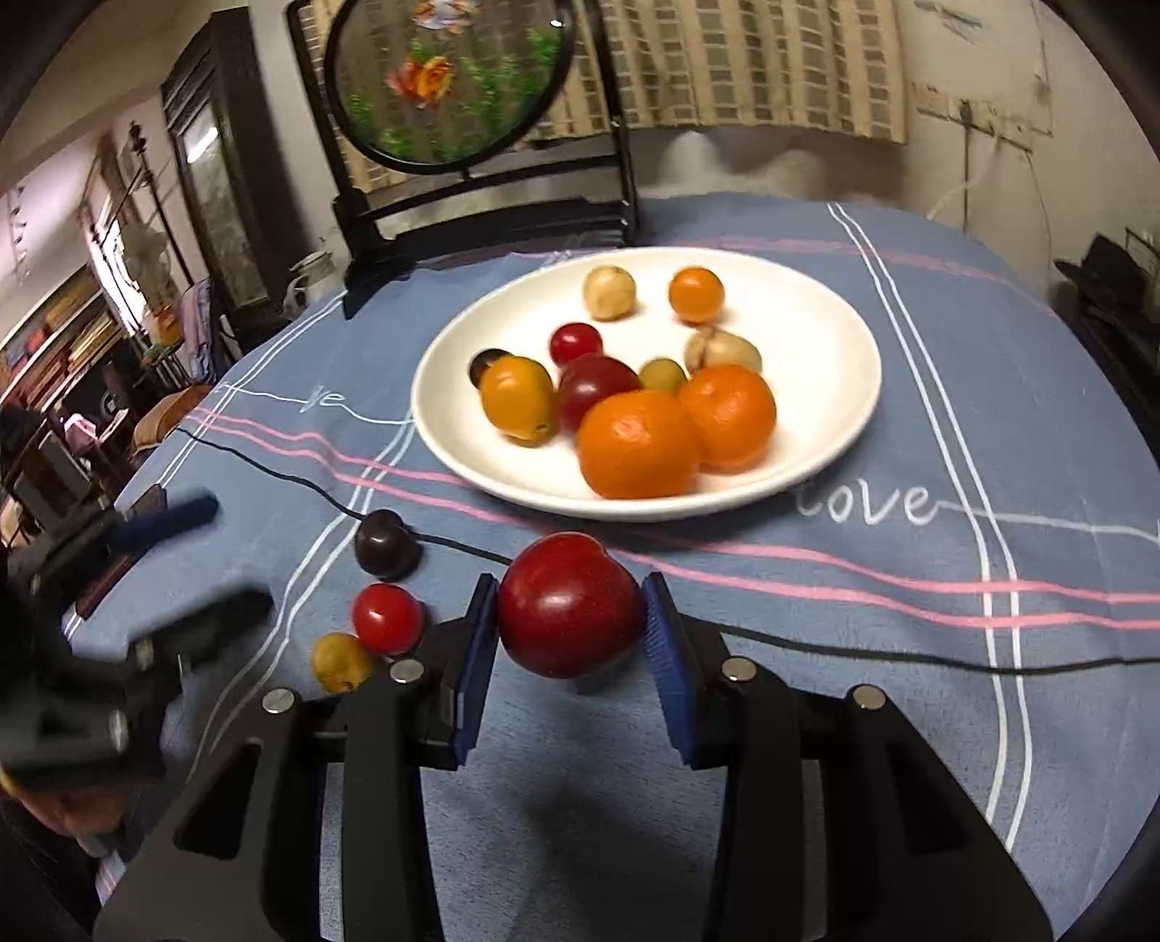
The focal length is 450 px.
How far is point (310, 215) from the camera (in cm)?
121.7
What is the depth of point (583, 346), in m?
0.238
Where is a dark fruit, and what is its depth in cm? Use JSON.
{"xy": [385, 544], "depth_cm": 18.0}
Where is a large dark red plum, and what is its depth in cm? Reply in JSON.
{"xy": [571, 603], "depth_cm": 10.3}
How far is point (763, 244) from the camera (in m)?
0.342
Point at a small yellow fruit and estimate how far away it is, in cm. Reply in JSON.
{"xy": [341, 661], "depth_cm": 13.8}
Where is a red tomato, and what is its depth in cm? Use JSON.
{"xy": [386, 618], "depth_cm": 15.0}
